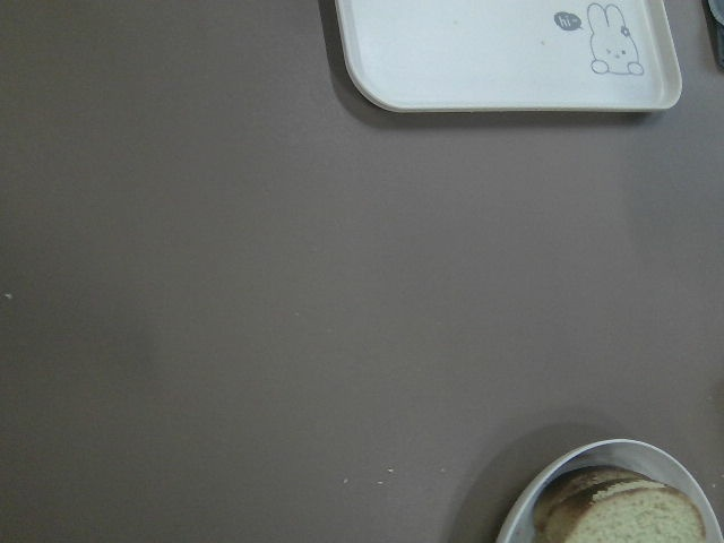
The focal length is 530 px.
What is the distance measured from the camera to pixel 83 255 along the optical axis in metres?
0.26

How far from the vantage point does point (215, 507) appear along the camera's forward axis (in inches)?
10.59

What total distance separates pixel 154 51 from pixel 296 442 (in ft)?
0.76

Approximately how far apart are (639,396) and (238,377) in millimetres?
292

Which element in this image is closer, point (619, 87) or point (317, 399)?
point (317, 399)

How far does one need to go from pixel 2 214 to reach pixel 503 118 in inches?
12.32

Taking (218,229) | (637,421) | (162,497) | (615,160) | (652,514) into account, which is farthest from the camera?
(615,160)

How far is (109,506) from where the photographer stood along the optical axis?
0.25 meters

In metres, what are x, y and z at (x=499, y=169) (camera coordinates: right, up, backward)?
(0.096, 0.074, -0.369)

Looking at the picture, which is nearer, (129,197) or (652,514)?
(129,197)

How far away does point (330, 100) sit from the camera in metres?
0.33

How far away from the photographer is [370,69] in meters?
0.34

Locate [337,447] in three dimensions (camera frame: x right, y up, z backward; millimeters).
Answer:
(-14, -98, -297)

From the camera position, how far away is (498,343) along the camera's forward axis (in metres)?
0.35

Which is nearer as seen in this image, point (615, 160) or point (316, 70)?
point (316, 70)

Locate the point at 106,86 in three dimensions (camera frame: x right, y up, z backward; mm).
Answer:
(-136, 100, -280)

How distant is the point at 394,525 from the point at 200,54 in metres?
0.29

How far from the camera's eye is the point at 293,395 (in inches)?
11.50

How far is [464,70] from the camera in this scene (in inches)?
14.43

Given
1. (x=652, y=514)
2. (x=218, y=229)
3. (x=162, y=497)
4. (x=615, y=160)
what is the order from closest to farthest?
1. (x=162, y=497)
2. (x=218, y=229)
3. (x=652, y=514)
4. (x=615, y=160)

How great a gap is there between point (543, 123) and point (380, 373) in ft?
0.74

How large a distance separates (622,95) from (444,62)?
0.17 meters

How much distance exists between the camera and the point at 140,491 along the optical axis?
0.26 metres
